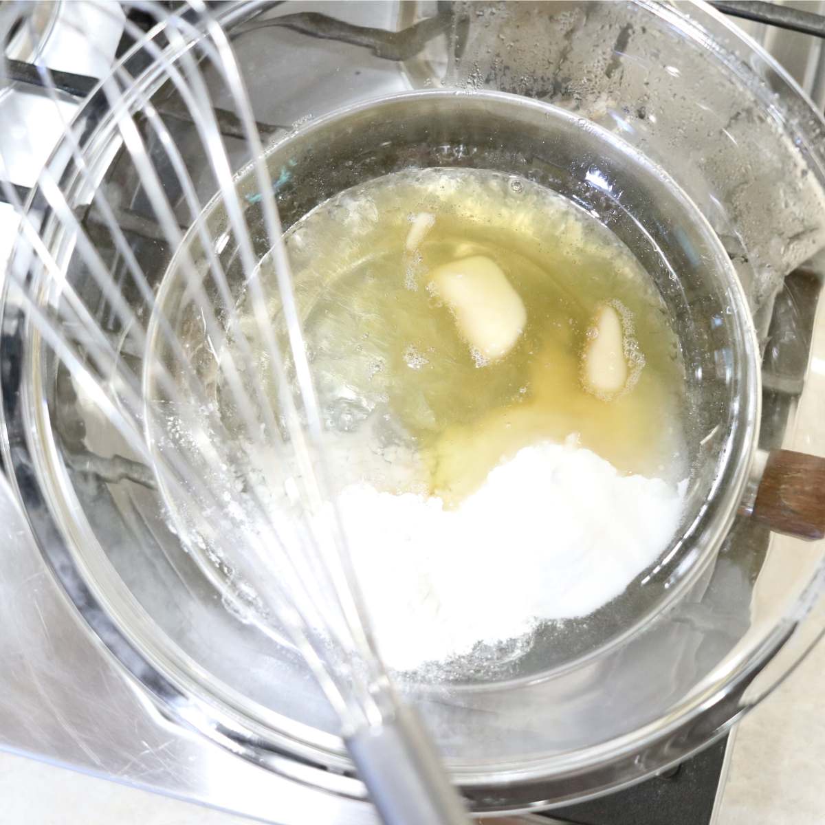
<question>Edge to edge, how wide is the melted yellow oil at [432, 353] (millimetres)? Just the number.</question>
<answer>133</answer>
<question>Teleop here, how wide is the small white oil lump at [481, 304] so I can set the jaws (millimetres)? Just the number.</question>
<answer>21</answer>
